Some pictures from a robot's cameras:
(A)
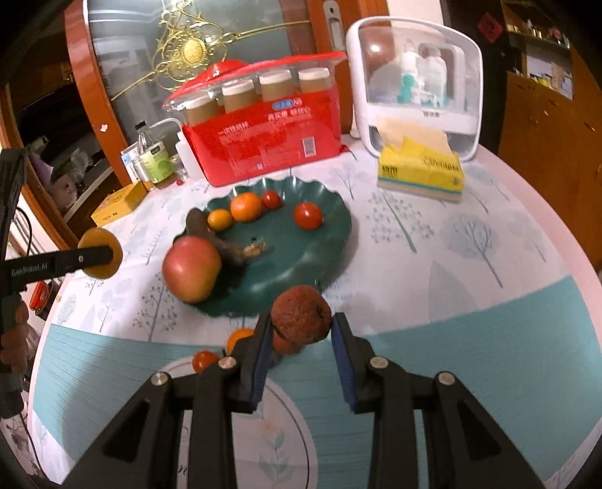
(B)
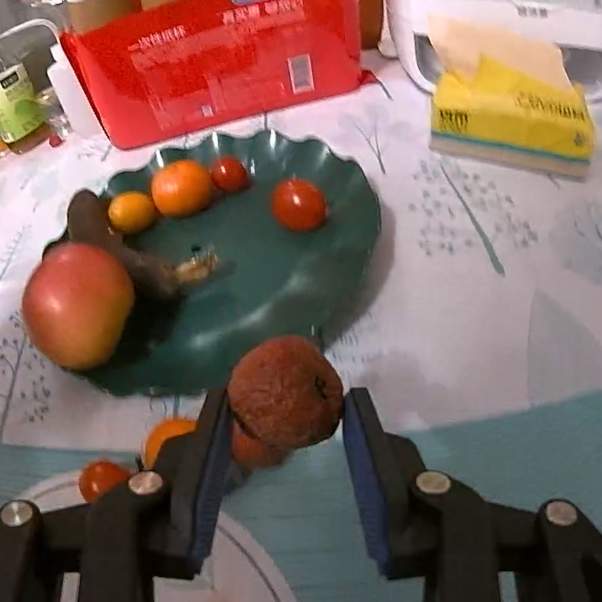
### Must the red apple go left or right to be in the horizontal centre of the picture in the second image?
Right

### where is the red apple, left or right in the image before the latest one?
Left

